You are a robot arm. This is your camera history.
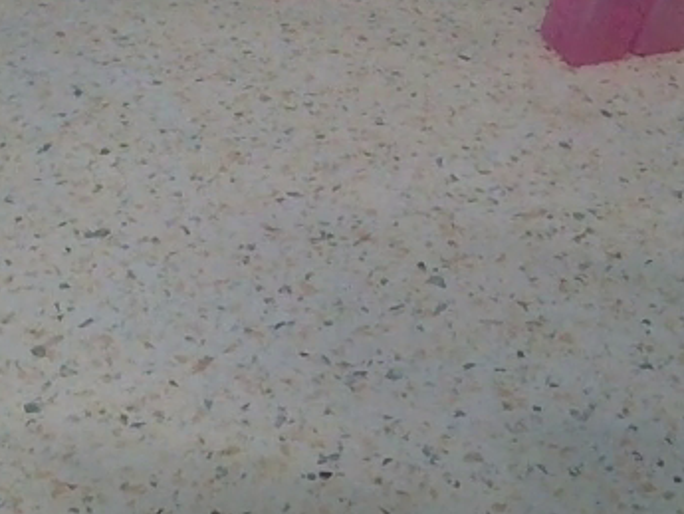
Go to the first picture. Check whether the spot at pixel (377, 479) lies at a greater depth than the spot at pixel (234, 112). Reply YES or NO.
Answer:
NO
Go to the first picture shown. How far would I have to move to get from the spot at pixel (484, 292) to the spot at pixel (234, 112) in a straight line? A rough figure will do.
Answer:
11 cm
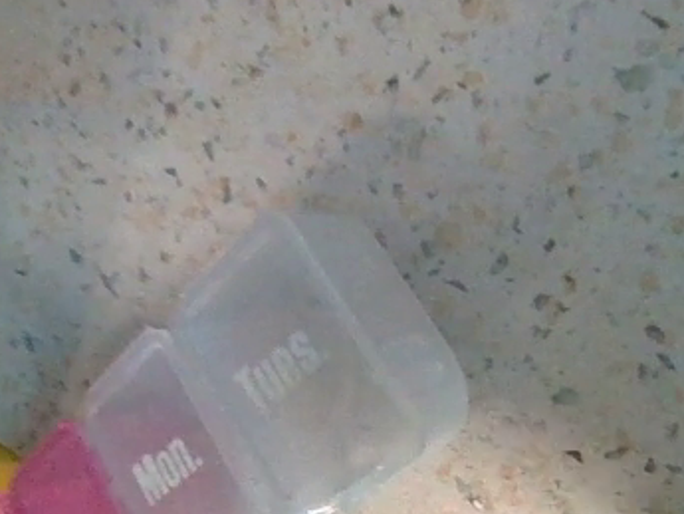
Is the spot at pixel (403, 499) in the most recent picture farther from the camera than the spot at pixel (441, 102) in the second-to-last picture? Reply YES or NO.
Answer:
NO
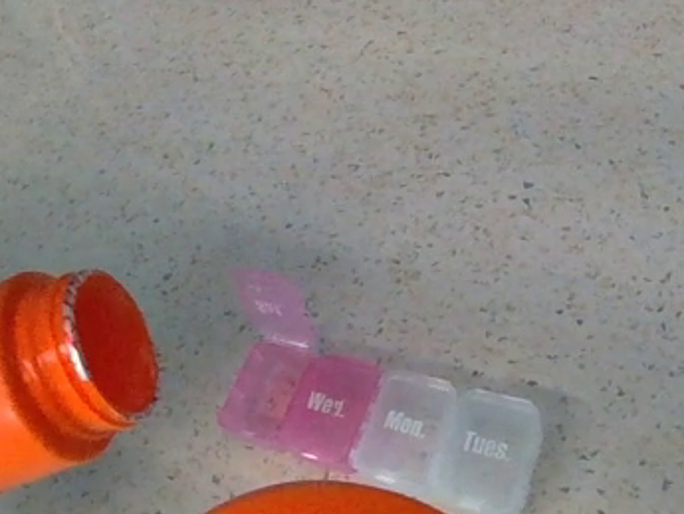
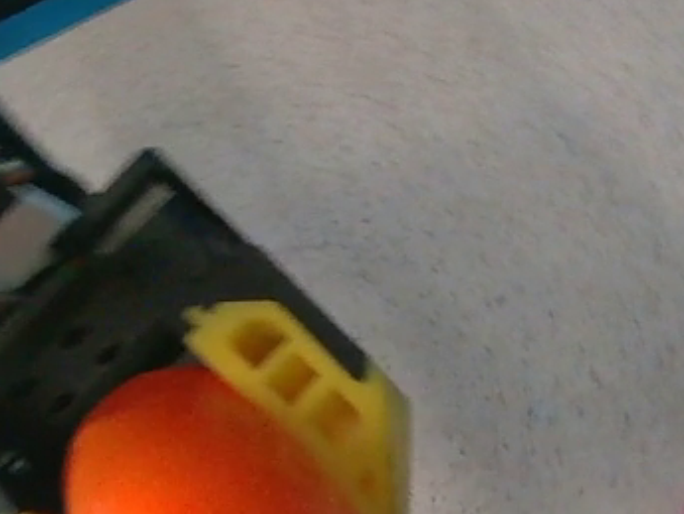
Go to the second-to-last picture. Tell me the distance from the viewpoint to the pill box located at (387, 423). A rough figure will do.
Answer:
27 cm
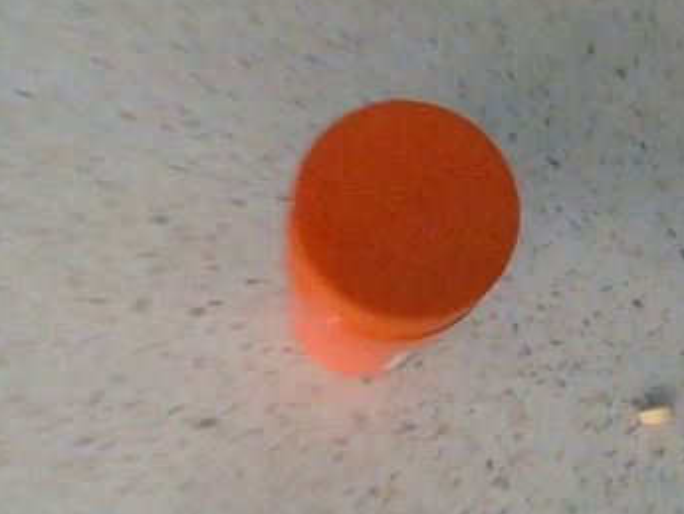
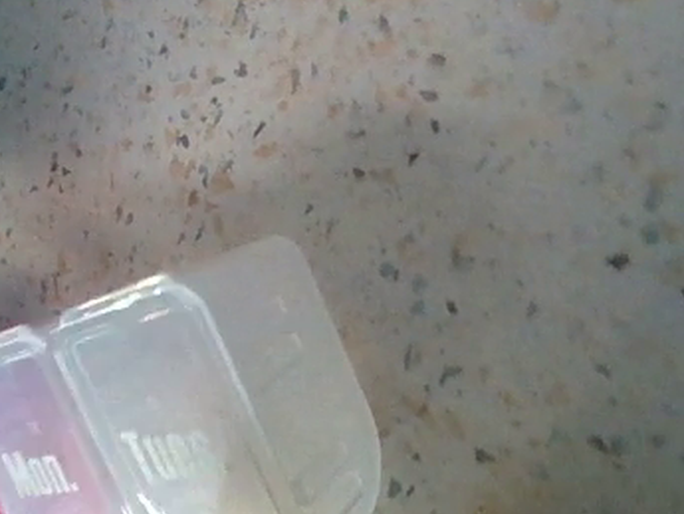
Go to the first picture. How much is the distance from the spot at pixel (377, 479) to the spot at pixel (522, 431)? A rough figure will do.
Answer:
4 cm
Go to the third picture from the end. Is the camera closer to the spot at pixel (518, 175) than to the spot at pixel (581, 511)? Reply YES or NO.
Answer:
NO
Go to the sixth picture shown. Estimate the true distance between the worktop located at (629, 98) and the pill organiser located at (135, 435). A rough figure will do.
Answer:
7 cm
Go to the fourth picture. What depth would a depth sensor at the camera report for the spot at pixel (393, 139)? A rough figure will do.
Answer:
49 cm
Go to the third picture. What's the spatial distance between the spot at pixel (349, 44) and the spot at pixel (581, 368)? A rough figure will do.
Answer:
23 cm
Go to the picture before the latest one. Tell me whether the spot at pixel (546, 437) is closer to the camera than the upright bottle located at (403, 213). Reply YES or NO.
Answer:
NO
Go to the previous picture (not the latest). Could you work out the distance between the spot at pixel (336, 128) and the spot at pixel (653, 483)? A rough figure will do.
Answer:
18 cm
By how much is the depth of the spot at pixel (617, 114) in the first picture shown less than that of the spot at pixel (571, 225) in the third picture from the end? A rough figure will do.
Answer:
14 cm
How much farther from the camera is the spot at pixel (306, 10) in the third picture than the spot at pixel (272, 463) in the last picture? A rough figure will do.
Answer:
38 cm
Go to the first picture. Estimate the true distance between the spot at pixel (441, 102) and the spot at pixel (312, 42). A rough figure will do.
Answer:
6 cm
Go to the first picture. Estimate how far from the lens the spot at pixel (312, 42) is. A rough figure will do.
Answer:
31 cm
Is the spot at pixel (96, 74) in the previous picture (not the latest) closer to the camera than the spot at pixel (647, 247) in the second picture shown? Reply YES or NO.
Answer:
NO
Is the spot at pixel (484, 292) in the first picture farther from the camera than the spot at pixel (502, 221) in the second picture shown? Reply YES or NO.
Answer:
YES
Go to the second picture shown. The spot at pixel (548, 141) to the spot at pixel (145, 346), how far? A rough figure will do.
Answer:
7 cm
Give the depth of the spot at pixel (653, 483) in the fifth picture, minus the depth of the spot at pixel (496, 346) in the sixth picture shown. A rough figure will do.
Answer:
17 cm
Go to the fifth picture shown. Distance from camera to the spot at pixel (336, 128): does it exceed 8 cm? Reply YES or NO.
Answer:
YES
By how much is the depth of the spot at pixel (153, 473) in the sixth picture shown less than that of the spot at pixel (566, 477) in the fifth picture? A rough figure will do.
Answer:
17 cm
